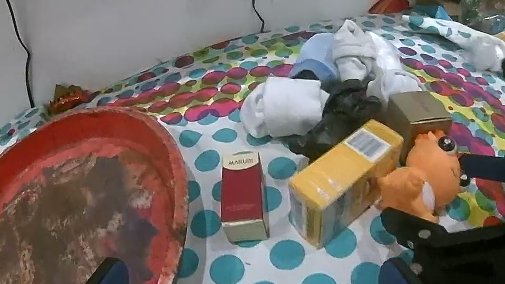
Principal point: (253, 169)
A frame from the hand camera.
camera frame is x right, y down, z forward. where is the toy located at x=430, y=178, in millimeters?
(122, 3, 179)
